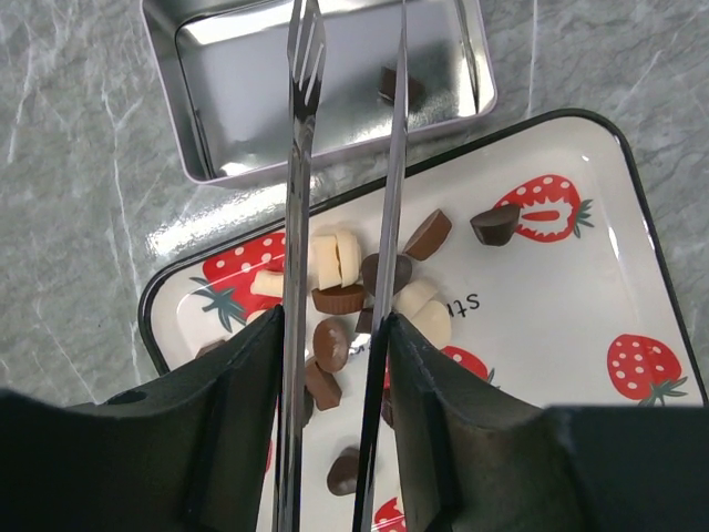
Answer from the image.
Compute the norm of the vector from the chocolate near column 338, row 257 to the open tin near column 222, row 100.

around 5.4in

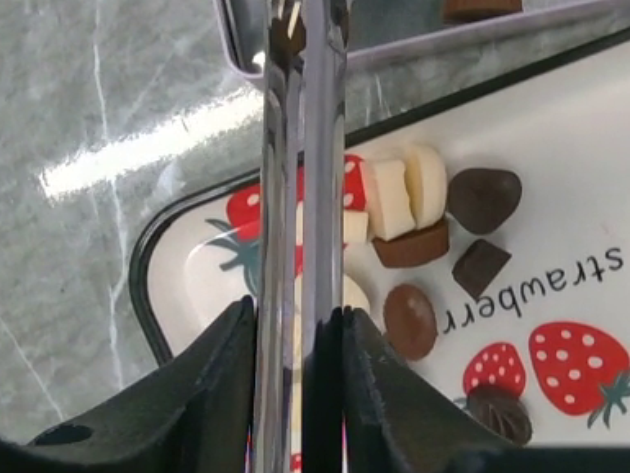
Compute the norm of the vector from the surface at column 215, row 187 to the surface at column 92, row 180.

around 2.6in

